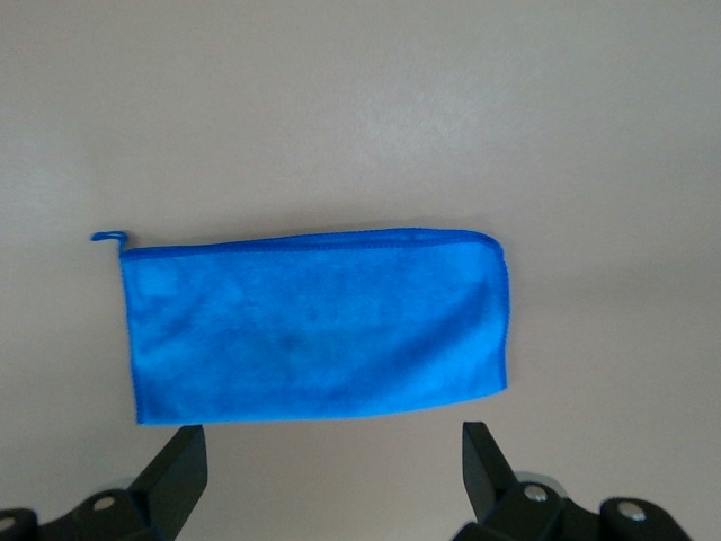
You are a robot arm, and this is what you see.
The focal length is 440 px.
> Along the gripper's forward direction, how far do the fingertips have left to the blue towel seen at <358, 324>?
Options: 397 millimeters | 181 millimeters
181 millimeters
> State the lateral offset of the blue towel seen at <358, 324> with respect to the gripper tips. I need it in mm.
9 millimeters to the right
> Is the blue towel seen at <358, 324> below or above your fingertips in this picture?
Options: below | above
above
